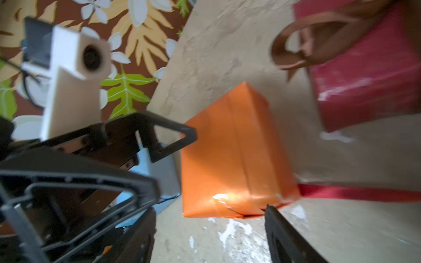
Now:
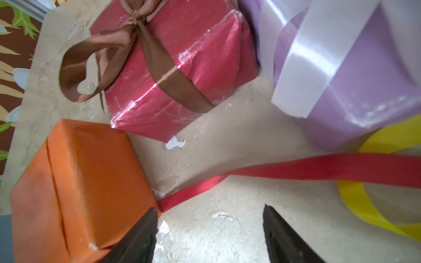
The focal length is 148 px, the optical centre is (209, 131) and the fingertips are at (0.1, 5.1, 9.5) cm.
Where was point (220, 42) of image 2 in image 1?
out of view
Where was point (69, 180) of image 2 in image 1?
[254, 134]
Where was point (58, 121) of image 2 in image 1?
[242, 83]
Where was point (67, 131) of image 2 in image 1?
[251, 93]
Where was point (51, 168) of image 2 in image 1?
[232, 119]
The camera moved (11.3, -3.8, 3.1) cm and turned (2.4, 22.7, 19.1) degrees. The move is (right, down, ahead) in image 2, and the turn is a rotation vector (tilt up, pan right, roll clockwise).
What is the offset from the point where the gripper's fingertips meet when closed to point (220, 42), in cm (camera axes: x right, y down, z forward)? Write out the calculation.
Match in image 1: out of view, so can't triangulate
Depth by eye ≈ 10.1 cm
Right of the camera ≈ 0.7 cm
Down from the camera ≈ -5.7 cm
From the fingertips = (right, down, depth) − fingertips = (0.7, -5.7, 10.1) − (0.1, 5.1, 9.5) = (0.6, -10.8, 0.6) cm
If I closed now, would that point be between the fingertips? no
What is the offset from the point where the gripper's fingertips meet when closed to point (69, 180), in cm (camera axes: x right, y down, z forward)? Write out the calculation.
Match in image 1: (254, 134)
Lens distortion: small
With the camera's turn undone = (254, 134) rotated by (-2.4, -22.7, -19.1) degrees = (195, 135)
Shift in x = 195 − 69 = 126 px
Pixels from centre = 195 − 209 = -14 px
Depth = (focal length × move right − pixels from centre × move ahead) / shift = (148 × 11.3 − (-14) × 3.1) / 126 = (1672.4 − (-43.4)) / 126 = 1715.8 / 126 = 13.6 cm
Right of the camera ≈ -13.0 cm
Down from the camera ≈ 4.3 cm
From the fingertips = (right, down, depth) − fingertips = (-13.0, 4.3, 13.6) − (0.1, 5.1, 9.5) = (-13.1, -0.8, 4.1) cm
If I closed now, would that point be between the fingertips? no
